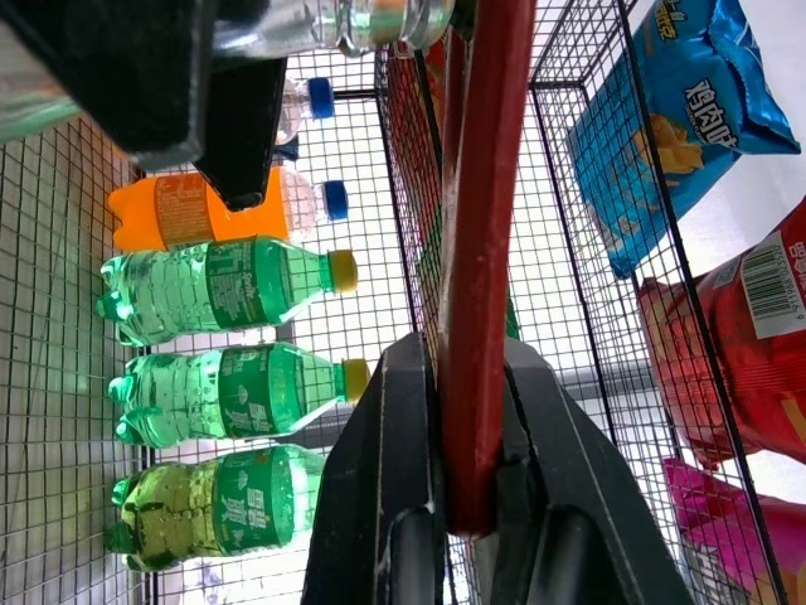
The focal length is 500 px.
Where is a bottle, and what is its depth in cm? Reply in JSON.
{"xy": [258, 280], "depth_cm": 30.1}
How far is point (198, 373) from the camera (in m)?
0.301
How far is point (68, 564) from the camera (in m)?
0.241
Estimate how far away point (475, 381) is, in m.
0.062
